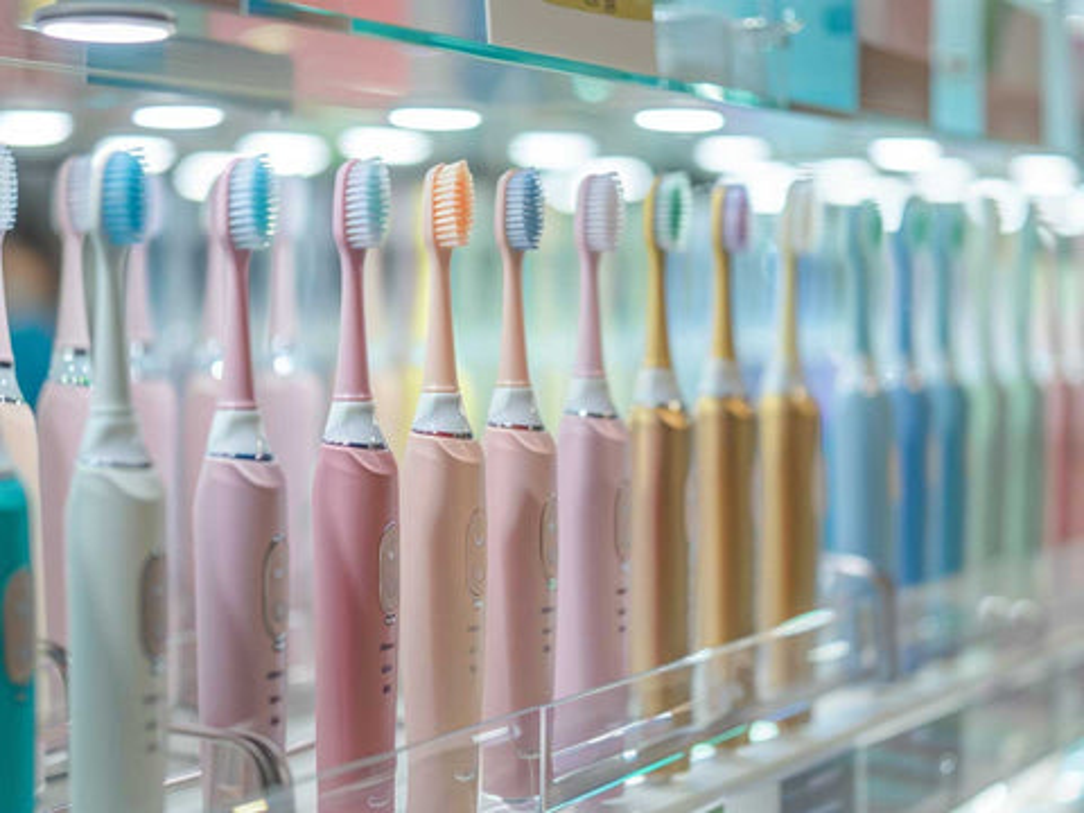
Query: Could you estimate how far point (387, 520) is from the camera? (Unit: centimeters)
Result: 82.6 centimeters.
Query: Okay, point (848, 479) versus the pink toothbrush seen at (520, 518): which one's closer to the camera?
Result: The pink toothbrush seen at (520, 518).
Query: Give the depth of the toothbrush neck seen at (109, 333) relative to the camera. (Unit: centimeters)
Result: 74.8 centimeters.
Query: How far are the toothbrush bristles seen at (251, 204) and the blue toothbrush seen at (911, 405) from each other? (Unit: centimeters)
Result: 47.0 centimeters.
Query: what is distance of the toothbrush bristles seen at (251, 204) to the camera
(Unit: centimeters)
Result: 79.5 centimeters.
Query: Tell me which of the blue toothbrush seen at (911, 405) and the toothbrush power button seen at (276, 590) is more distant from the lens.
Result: The blue toothbrush.
